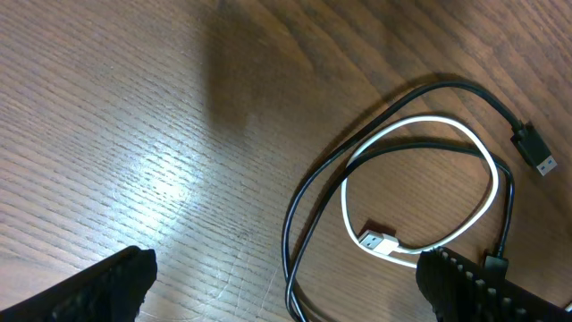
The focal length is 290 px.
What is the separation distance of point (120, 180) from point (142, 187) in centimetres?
1.3

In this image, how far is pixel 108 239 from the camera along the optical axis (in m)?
0.178

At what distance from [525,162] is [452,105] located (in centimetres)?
7.7

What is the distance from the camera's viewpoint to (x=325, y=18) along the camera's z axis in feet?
0.519

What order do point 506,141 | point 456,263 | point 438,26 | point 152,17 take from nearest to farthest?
point 456,263
point 152,17
point 438,26
point 506,141

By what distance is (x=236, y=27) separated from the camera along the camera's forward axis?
153mm

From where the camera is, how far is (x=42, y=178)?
0.162 meters

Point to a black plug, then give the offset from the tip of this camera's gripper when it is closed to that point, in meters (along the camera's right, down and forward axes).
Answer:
(534, 149), offset (0.171, -0.042, 0.103)

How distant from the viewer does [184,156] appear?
0.170 metres

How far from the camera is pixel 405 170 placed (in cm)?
19.3

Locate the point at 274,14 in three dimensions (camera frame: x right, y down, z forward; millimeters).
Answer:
(-7, -78, 154)

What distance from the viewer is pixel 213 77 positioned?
0.522 ft

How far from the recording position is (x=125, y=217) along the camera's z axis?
0.175m

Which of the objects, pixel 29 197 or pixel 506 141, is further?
pixel 506 141

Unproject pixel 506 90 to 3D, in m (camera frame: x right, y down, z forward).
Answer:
(0.142, -0.046, 0.186)

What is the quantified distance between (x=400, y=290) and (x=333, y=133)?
138 mm

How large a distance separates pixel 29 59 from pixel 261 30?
11.8cm

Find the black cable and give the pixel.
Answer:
(293, 203)

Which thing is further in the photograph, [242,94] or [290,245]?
[290,245]
